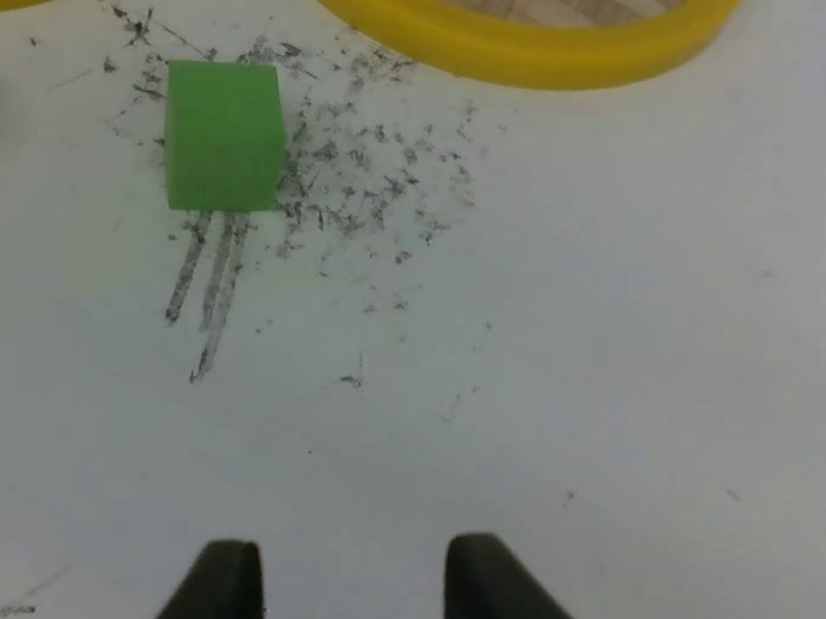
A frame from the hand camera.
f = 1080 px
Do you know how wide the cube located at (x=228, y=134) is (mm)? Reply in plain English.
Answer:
A grasp on the cube located at (x=228, y=134) requires a jaw opening of about 37 mm.
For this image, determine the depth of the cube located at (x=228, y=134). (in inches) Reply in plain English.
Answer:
In camera coordinates, the cube located at (x=228, y=134) has a depth of 13.1 in.
